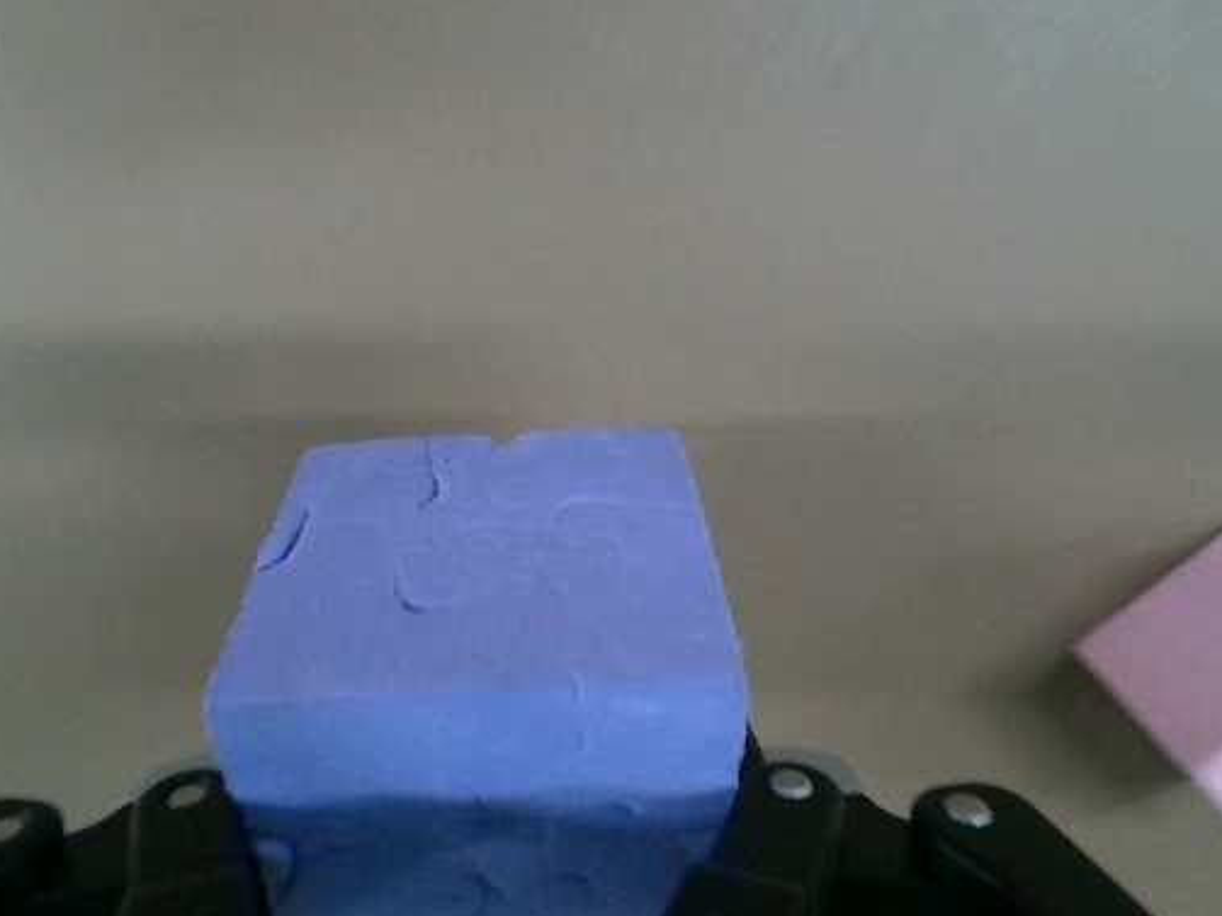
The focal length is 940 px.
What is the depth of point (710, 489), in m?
0.269
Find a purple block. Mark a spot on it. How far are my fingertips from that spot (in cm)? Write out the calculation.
Where the fingertips would meet: at (512, 689), depth ≈ 16.4 cm
Purple block: at (479, 688), depth ≈ 10.6 cm
Forward = object depth - fingertip depth = 10.6 - 16.4 = -5.8 cm
Right of the fingertips ≈ 0.0 cm
Down from the fingertips ≈ -2.1 cm
Total distance = sqrt(forward^2 + right^2 + down^2) = sqrt((-5.8)^2 + 0.0^2 + (-2.1)^2) = 6.2 cm
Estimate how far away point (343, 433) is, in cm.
27.0
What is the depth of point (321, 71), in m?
0.250
